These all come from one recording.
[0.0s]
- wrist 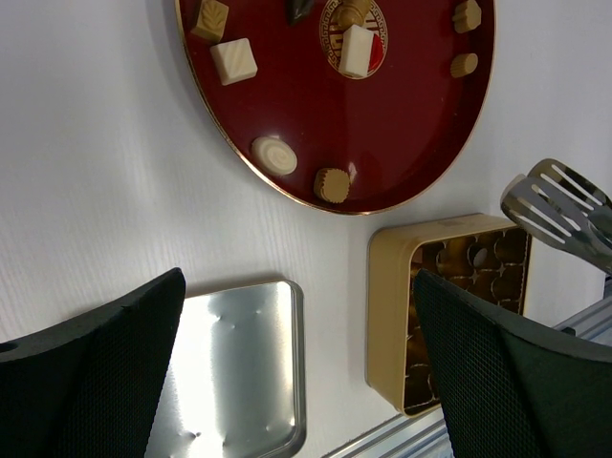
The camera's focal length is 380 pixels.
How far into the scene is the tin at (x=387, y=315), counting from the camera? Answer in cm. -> Close to 35.6 cm.
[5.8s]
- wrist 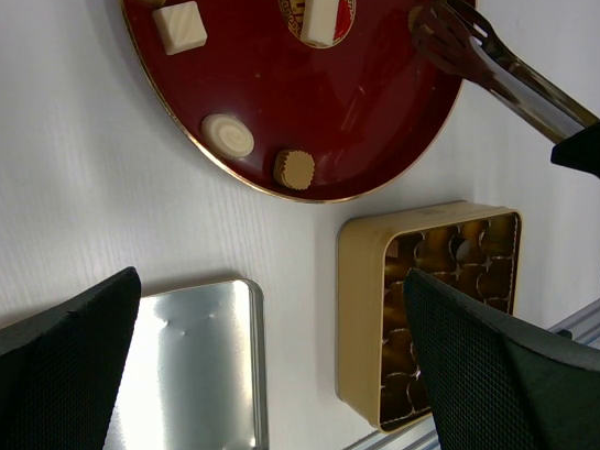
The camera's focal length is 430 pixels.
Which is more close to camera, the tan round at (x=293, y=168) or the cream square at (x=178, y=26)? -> Going with the cream square.
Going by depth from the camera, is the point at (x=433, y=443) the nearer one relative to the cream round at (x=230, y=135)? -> no
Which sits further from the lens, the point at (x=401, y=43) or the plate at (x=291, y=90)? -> The point at (x=401, y=43), by depth.
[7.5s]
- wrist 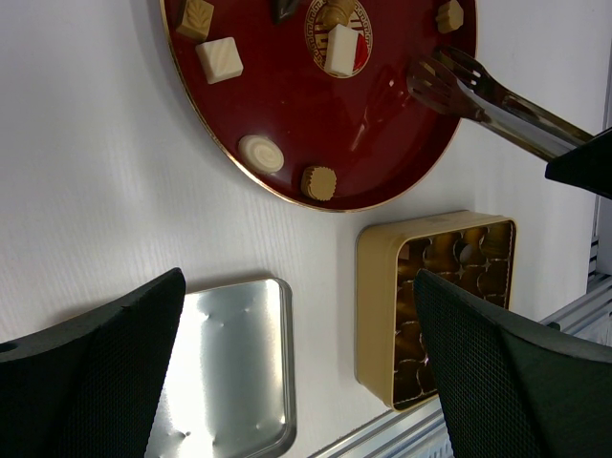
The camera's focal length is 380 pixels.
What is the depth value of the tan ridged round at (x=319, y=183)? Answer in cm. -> The camera is 31.4 cm from the tan ridged round at (x=319, y=183).
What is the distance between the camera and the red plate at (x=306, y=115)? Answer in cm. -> Estimated at 31.7 cm.
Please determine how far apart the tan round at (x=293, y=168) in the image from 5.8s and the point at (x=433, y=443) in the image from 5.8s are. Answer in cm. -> It's about 38.9 cm.
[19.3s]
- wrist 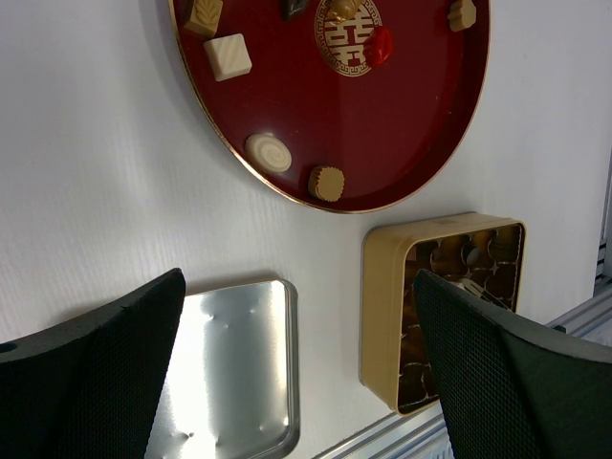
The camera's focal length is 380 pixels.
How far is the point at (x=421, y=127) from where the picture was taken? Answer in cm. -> The point at (x=421, y=127) sits about 37.2 cm away.
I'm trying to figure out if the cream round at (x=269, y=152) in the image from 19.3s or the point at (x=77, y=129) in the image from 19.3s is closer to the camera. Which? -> Should be the point at (x=77, y=129) in the image from 19.3s.
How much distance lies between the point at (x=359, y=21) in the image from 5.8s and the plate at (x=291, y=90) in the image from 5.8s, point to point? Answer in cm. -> Straight line: 8.5 cm.
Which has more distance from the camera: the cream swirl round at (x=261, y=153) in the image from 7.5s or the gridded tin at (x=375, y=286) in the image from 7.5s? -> That would be the gridded tin.
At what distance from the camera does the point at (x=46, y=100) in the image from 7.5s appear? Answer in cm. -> Approximately 22.9 cm.
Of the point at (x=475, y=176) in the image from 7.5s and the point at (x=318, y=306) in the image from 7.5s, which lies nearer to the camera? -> The point at (x=318, y=306) in the image from 7.5s is closer to the camera.
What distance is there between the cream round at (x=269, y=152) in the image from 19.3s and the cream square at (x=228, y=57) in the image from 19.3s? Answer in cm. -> Roughly 7.1 cm.
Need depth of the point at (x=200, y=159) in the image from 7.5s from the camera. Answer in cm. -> Looks like 28.2 cm.
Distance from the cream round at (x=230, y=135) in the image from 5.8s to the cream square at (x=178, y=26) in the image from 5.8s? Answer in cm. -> Around 7.3 cm, point to point.
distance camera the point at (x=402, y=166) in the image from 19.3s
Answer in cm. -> The point at (x=402, y=166) in the image from 19.3s sits about 36.9 cm away.
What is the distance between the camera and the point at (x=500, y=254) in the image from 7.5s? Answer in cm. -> Looks like 41.7 cm.
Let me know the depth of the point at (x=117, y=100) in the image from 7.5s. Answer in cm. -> Around 24.8 cm.
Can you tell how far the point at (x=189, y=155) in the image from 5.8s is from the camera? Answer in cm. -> Maybe 29.2 cm.
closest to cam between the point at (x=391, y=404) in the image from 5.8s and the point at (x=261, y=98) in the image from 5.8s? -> It's the point at (x=261, y=98) in the image from 5.8s.
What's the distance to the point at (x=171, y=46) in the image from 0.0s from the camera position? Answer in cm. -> 25.4 cm.
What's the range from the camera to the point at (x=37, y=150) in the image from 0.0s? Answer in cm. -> I'd estimate 22.9 cm.
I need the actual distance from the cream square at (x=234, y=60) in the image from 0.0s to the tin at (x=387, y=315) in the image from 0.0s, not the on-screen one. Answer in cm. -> Close to 25.5 cm.
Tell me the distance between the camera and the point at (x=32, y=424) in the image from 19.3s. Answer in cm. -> That's 6.6 cm.
